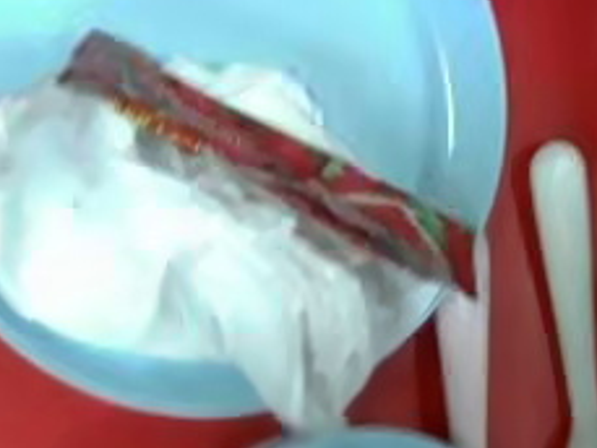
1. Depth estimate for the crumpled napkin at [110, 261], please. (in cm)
22.9
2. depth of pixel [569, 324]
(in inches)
12.2
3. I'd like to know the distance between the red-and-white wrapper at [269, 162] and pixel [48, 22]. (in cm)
8.1
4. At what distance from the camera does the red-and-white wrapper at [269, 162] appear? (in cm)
23.5
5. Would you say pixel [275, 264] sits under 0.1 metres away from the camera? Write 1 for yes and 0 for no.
0
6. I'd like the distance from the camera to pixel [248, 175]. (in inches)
8.9
